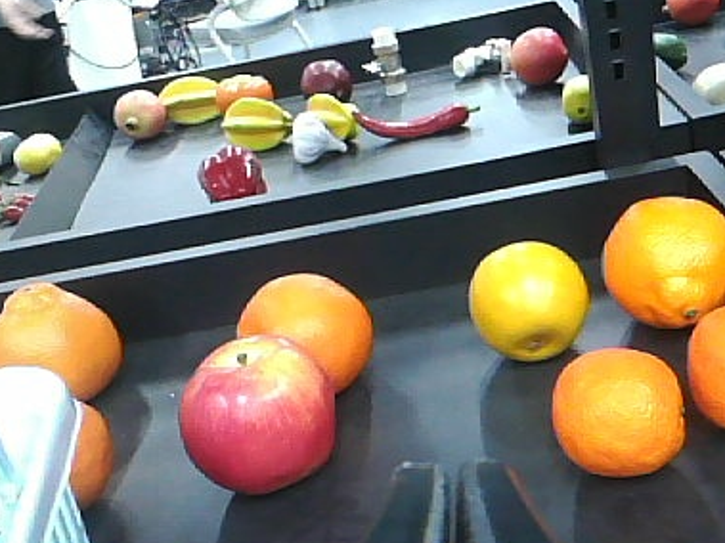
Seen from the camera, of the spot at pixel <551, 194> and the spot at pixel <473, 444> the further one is the spot at pixel <551, 194>.
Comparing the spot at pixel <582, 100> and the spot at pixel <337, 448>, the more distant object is the spot at pixel <582, 100>.
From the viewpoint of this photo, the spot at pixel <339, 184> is 916 mm away.
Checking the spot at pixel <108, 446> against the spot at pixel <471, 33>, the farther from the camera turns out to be the spot at pixel <471, 33>.
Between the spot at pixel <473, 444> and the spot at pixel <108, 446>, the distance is 240 mm.
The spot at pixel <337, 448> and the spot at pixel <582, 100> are 651 mm apart.
